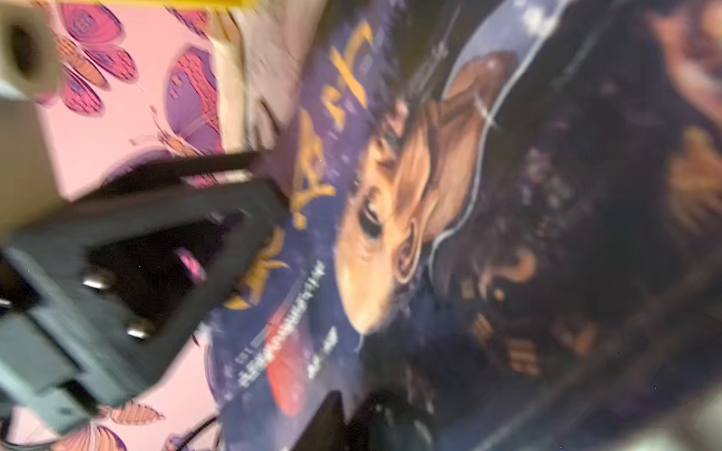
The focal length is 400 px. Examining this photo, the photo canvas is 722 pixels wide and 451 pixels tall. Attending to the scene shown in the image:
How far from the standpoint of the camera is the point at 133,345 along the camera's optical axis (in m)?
0.159

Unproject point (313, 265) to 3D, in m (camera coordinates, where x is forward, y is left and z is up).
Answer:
(0.138, 0.014, -0.012)

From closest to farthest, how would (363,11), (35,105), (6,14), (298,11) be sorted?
(363,11) → (6,14) → (35,105) → (298,11)

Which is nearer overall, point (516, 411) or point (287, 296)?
point (516, 411)

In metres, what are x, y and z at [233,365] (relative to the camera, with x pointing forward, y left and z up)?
(0.192, 0.053, -0.055)

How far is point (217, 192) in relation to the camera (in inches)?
6.20

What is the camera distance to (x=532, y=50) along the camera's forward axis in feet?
0.195

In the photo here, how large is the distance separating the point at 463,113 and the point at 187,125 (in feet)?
2.386

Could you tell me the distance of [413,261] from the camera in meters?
0.093

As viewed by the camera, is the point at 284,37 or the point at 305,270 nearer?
the point at 305,270

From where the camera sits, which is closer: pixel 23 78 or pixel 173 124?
pixel 23 78

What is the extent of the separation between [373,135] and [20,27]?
15.1 cm

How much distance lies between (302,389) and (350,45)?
10.7 centimetres

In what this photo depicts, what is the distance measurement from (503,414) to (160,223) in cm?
12.8

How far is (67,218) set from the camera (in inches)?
5.73

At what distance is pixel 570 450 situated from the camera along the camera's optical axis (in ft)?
0.207

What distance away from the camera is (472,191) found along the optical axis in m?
0.075

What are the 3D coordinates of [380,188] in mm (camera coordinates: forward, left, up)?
(104, -6, 9)

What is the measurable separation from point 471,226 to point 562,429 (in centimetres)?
3.4

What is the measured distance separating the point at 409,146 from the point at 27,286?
0.144 metres

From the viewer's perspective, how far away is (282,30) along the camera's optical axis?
302 millimetres

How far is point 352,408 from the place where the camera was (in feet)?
0.375

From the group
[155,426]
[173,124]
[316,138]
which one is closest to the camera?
[316,138]
